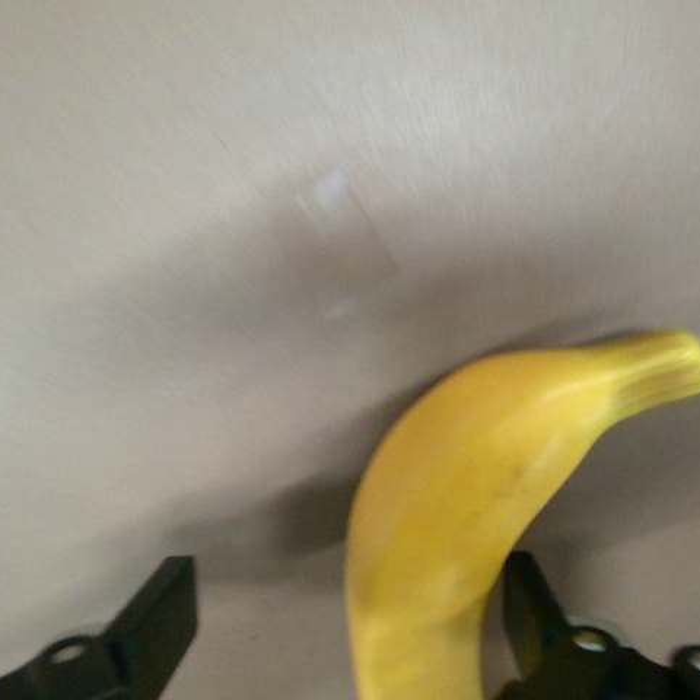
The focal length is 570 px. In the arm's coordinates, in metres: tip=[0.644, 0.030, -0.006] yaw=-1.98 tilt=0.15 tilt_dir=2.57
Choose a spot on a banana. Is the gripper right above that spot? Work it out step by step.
Banana: pixel (481, 451)
Going straight down, the gripper lands at: (352, 570)
Gap right in the picture ~ 0.033 m
Gap up in the picture ~ 0.046 m
Picture right, in the arm's axes = (cos(yaw), sin(yaw)) = (cos(-1.98), sin(-1.98)) = (-0.398, -0.917)
Picture up, in the arm's axes = (-sin(yaw), cos(yaw)) = (0.917, -0.398)
Move = gap right * picture right + gap up * picture up = 0.033 * (-0.398, -0.917) + 0.046 * (0.917, -0.398) = (0.029, -0.049) m
Target = tip + move = (0.644, 0.030) + (0.029, -0.049) = (0.673, -0.019) m
Distance to move = sqrt(0.029**2 + (-0.049)**2) = 0.057 m
Lined up (within 0.02 m)? 0.057 >= 0.02, so no
